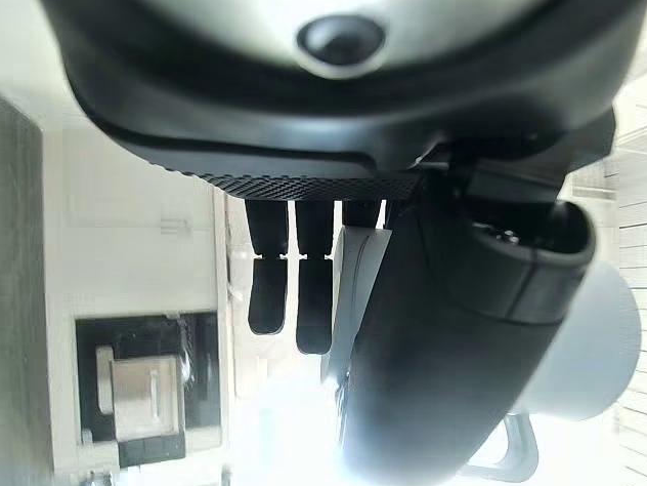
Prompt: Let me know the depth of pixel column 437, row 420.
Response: I'd estimate 6.9 centimetres.

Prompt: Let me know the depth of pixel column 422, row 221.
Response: I'd estimate 6.1 centimetres.

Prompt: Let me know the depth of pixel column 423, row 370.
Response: I'd estimate 6.6 centimetres.

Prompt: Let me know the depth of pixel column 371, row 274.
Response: I'd estimate 11.9 centimetres.

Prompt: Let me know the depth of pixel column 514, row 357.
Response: I'd estimate 5.9 centimetres.

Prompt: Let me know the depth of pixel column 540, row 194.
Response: I'd estimate 5.6 centimetres.

